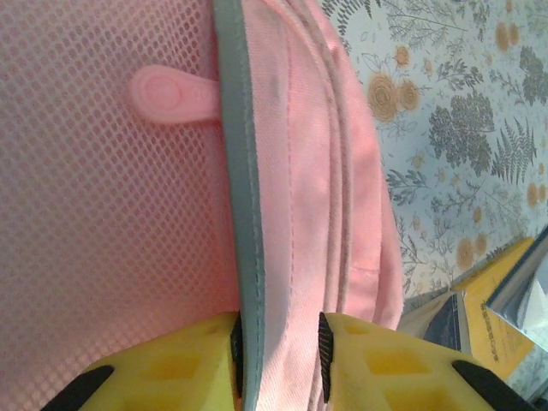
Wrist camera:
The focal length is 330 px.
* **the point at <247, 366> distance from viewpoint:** 9 cm.
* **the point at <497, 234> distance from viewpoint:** 44 cm.
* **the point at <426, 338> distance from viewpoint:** 32 cm.
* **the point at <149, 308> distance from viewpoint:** 9 cm.
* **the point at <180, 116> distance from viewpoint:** 9 cm.
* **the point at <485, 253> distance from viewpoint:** 43 cm.
